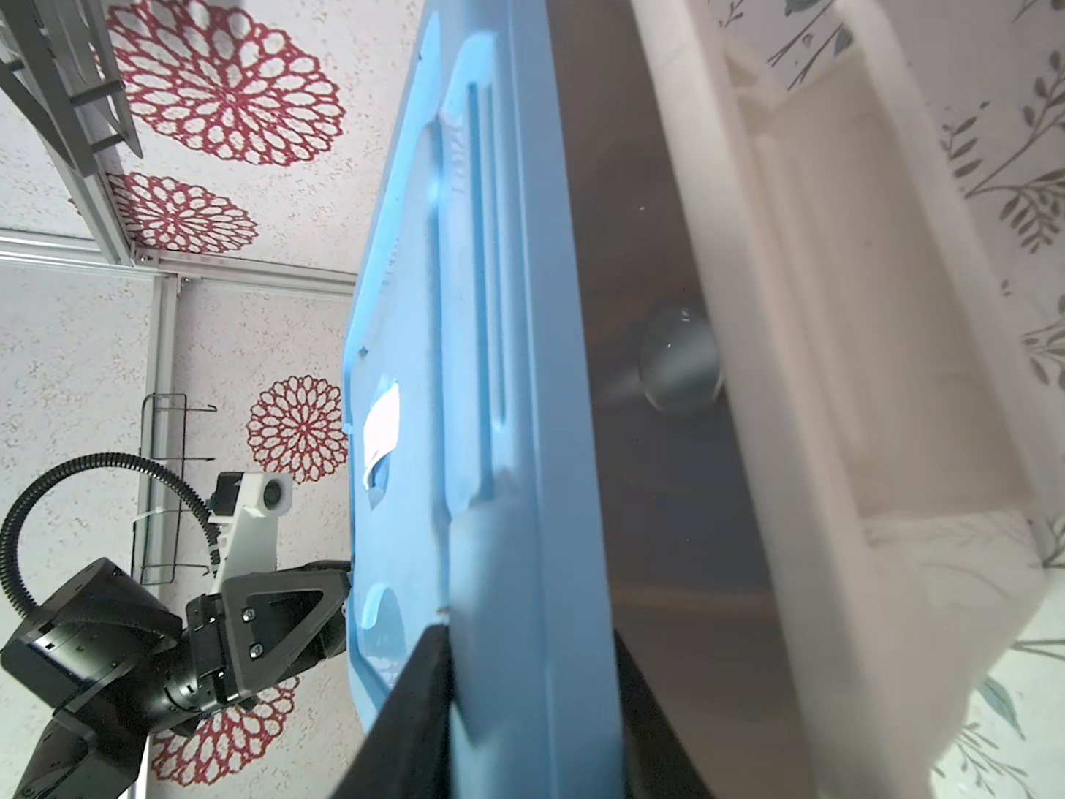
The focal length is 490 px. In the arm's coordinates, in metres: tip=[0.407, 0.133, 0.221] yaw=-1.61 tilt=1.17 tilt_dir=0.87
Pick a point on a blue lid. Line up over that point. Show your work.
Blue lid: at (476, 498)
Where the gripper would land: (976, 545)
Gap right in the image: about 0.014 m, after correcting for the viewing angle (in raw pixels, the point is left of the landing spot)
Gap up in the image: about 0.030 m
Image right, in the arm's axes = (cos(yaw), sin(yaw)) = (cos(-1.61), sin(-1.61)) = (-0.039, -0.999)
Image up, in the arm's axes = (-sin(yaw), cos(yaw)) = (0.999, -0.039)
Move = gap right * image right + gap up * image up = 0.014 * (-0.039, -0.999) + 0.030 * (0.999, -0.039) = (0.029, -0.015) m
New position = tip + move = (0.407, 0.133) + (0.029, -0.015) = (0.436, 0.118) m
Length of the move = sqrt(0.029^2 + (-0.015)^2) = 0.033 m
Lined up before moving (within 0.02 m)? 0.033 >= 0.02, so no
